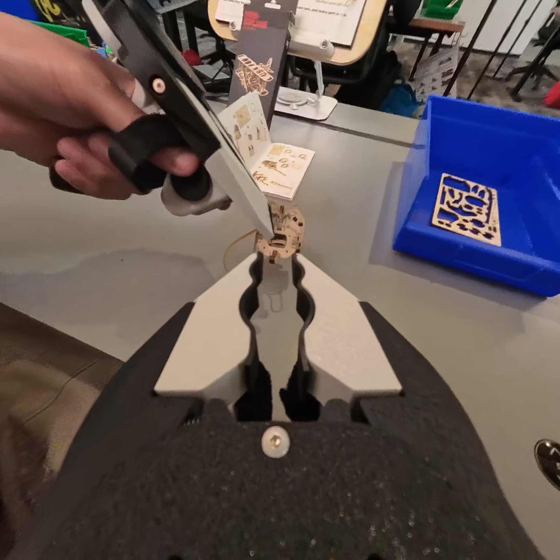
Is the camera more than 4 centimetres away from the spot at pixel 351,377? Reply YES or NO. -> YES
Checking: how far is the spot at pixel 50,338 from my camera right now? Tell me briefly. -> Maybe 25.0 centimetres.
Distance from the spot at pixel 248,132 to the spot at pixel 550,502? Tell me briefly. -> Looks like 52.1 centimetres.
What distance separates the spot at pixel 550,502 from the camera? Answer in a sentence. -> The camera is 16.7 centimetres from the spot at pixel 550,502.
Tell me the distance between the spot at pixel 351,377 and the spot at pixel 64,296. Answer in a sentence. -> They're about 29.4 centimetres apart.
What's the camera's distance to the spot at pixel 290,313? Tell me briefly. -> Around 24.4 centimetres.
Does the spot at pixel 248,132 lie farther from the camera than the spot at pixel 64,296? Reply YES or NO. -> YES
